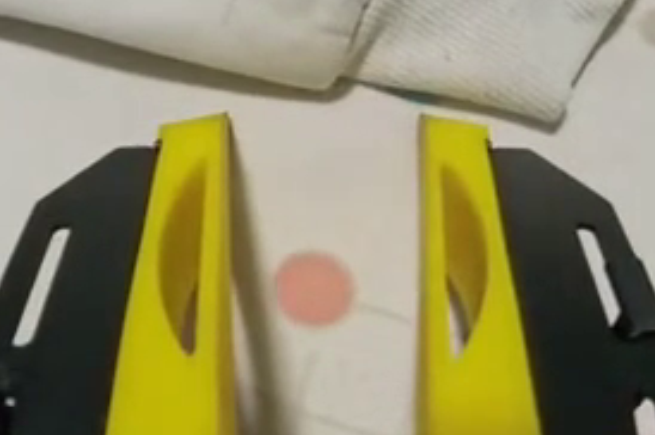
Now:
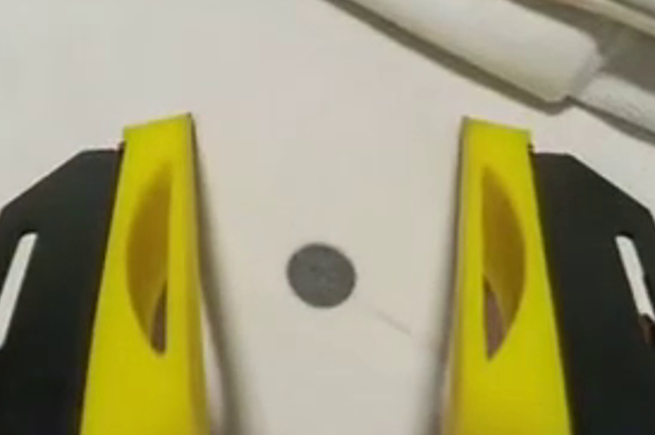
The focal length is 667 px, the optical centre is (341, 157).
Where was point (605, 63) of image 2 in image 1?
[378, 38]
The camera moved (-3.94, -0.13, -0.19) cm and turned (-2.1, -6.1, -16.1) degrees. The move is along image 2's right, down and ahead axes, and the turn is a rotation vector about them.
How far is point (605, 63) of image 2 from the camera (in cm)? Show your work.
Match in image 1: (378, 38)
Lens distortion: too large to triangulate
Depth by eye ~ 18.4 cm
